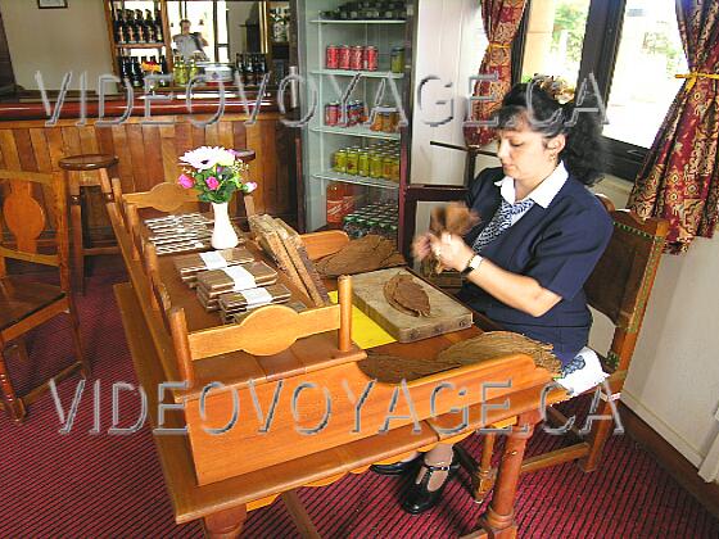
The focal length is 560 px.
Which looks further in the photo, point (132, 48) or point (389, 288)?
point (132, 48)

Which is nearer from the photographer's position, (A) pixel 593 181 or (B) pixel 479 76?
(A) pixel 593 181

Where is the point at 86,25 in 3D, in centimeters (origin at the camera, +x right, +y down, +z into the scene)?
(-301, -270, 612)

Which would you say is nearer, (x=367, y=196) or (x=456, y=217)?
(x=456, y=217)

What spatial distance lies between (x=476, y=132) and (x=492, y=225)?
1477mm

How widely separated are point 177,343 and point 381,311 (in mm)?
635

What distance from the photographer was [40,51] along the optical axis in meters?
6.15

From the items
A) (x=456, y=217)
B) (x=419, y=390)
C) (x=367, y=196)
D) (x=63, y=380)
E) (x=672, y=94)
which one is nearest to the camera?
(x=419, y=390)

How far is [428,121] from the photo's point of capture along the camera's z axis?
299 cm

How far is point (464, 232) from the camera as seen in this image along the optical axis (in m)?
1.69

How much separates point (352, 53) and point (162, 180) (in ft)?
4.95

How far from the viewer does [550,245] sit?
143cm

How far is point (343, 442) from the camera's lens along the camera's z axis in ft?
3.46

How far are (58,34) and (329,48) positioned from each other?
14.5 feet

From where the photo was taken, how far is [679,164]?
171cm

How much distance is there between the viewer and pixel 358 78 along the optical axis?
3.44 metres

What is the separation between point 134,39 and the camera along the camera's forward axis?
5.93m

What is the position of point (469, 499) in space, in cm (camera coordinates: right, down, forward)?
(37, 77, 189)

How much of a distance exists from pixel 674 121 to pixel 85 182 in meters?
2.95

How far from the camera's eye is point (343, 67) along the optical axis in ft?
10.8

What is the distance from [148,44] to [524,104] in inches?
218

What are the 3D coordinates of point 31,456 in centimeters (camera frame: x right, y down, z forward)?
(-122, 69, 205)

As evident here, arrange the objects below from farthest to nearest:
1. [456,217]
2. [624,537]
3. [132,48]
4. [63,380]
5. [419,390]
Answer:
1. [132,48]
2. [63,380]
3. [624,537]
4. [456,217]
5. [419,390]
